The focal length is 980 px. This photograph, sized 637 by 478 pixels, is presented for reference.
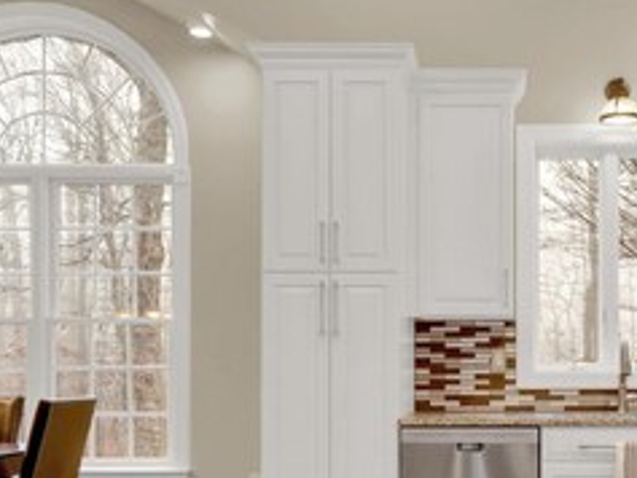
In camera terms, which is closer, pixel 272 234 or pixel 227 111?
pixel 272 234

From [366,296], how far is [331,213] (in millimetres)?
393

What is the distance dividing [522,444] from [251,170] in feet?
8.25

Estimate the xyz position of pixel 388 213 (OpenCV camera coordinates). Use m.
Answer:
(0.31, -0.11, 4.35)

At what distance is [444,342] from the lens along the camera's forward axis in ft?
15.9

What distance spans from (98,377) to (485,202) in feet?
8.96

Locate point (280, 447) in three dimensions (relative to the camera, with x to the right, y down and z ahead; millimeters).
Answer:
(-161, 903, 4259)

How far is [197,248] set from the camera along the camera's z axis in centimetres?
588

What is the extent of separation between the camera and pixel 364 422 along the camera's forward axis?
13.8 feet

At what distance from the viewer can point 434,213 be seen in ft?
15.1

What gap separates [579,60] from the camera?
4.99 m

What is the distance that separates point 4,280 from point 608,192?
3.60m

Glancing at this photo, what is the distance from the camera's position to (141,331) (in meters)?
6.03

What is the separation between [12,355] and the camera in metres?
6.17

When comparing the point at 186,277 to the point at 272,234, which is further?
the point at 186,277

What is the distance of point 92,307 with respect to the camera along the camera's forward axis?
610 centimetres

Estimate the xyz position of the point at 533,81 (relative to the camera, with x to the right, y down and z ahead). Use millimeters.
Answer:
(1096, -799, 5008)

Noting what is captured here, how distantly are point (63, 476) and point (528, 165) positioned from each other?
262cm

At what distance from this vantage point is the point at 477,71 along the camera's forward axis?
456cm

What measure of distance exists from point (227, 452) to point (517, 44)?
109 inches
